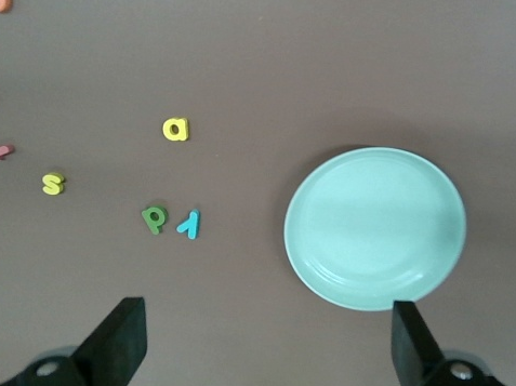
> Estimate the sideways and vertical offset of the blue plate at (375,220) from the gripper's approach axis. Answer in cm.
10.0 cm to the right, 4.8 cm down.
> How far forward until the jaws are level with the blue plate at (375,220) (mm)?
310 mm.
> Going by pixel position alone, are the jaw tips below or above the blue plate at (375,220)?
Below.
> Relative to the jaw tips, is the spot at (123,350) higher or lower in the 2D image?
Lower.
